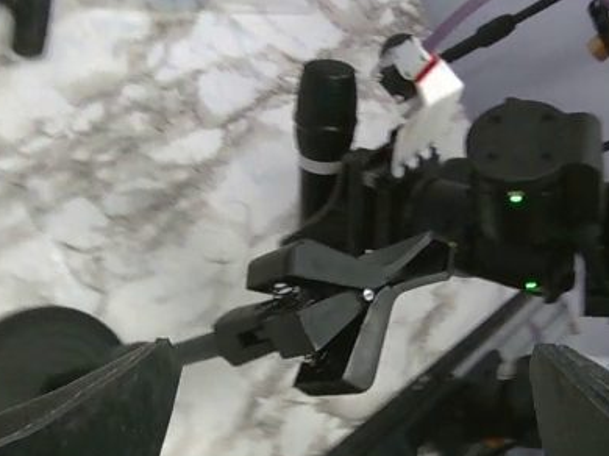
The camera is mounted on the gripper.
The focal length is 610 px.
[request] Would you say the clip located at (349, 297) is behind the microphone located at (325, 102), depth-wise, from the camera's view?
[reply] nope
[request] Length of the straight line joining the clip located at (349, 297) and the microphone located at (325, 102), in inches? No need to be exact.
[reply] 9 in
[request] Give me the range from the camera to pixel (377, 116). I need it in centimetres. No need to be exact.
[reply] 72 cm
